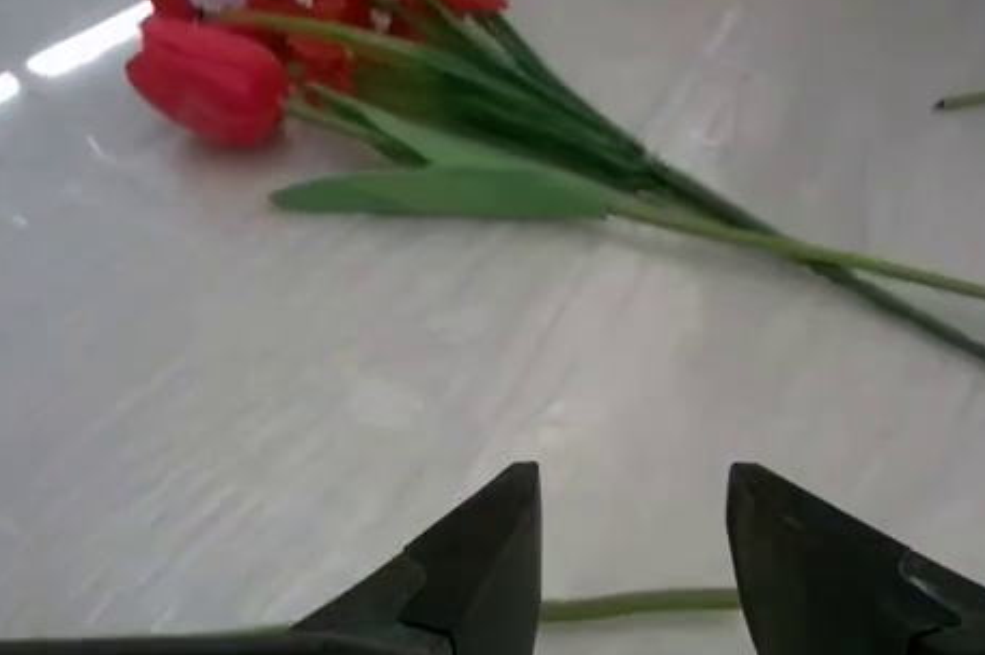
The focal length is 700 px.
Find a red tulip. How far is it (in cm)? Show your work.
Pixel: (207, 76)
Edge pixels: (191, 131), (225, 31)
Apparent size = sqrt((225 - 191)^2 + (131 - 31)^2) = 106 px
Actual size ≈ 3.2 cm
Depth = focal length * actual size / apparent size = 700 * 3.2 / 106 = 21.1 cm
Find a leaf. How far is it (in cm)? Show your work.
Pixel: (442, 190)
Edge pixels: (292, 186), (606, 196)
Apparent size = sqrt((606 - 292)^2 + (196 - 186)^2) = 314 px
Actual size ≈ 9.7 cm
Depth = focal length * actual size / apparent size = 700 * 9.7 / 314 = 21.6 cm
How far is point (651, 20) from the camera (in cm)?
31.8
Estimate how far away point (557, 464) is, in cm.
17.0
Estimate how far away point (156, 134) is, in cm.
23.1
